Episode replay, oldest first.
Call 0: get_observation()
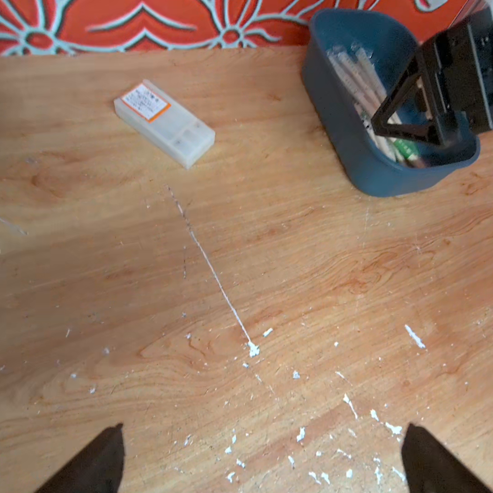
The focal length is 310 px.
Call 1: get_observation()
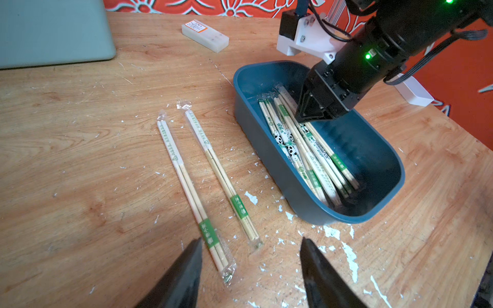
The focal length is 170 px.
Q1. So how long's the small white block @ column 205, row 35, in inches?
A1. Around 4.0 inches long.

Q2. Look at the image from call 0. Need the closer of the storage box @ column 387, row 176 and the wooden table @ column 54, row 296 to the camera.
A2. The closer one is the wooden table.

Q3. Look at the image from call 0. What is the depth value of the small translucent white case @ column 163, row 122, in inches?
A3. The camera is 12.6 inches from the small translucent white case @ column 163, row 122.

